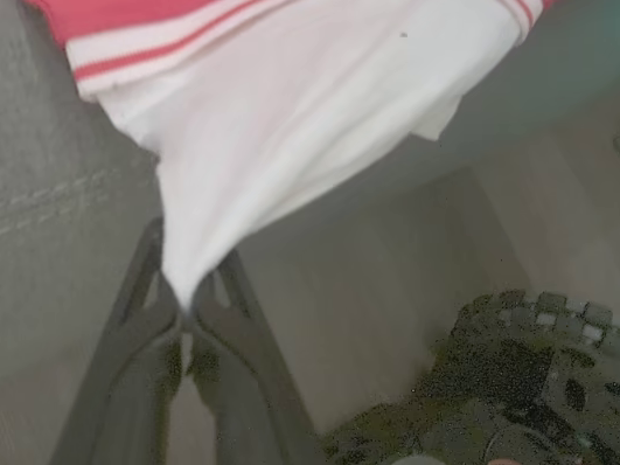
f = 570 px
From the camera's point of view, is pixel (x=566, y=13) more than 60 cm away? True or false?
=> false
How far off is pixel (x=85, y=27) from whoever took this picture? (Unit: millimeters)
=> Pixel (x=85, y=27) has a depth from the camera of 145 mm.
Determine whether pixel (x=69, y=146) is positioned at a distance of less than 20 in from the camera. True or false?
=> true
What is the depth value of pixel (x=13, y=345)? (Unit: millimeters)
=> The estimated depth of pixel (x=13, y=345) from the camera is 180 mm.
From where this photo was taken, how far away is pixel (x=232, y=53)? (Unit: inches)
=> Seen from the camera, pixel (x=232, y=53) lies at a depth of 5.6 in.
